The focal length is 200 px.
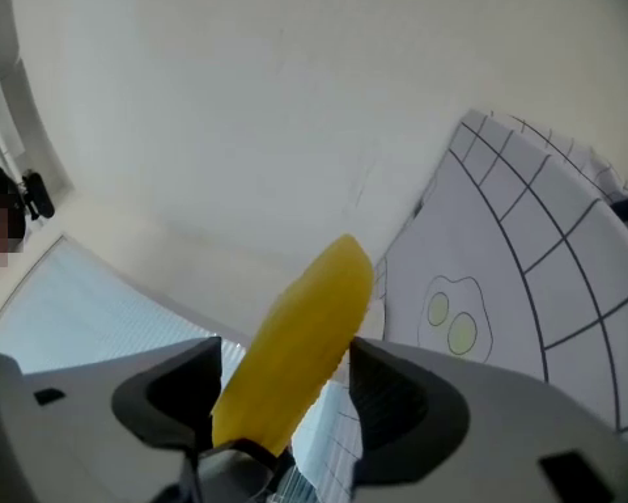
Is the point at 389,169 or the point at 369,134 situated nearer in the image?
the point at 369,134

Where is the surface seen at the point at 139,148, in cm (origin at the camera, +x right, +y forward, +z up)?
(-54.8, 43.9, 33.2)

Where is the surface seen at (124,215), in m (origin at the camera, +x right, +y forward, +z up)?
(-0.985, 0.750, 0.186)

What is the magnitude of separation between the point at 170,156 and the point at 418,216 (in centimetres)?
65.9

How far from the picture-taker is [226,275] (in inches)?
26.63

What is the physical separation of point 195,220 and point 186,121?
37.3 centimetres

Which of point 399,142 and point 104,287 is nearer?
point 399,142

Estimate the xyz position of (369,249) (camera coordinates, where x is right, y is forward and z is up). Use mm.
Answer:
(154, 546, 5)

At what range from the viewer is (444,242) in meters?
0.283

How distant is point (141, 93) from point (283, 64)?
0.399 metres

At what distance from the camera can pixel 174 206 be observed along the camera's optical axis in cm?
60.7

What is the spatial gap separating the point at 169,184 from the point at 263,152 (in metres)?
0.390

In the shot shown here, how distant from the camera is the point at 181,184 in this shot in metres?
0.519

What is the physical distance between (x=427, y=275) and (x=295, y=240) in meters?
0.378

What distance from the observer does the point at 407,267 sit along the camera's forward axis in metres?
0.384

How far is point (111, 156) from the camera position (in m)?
0.479

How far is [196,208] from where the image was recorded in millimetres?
590

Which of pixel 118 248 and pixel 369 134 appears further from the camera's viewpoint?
pixel 118 248

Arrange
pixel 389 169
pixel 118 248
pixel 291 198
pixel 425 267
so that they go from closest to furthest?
pixel 425 267
pixel 389 169
pixel 291 198
pixel 118 248

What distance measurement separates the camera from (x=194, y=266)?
672 mm

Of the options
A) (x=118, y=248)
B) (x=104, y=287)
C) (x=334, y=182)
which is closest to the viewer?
(x=334, y=182)

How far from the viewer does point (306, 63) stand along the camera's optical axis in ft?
0.838

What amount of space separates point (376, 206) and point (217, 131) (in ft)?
1.321
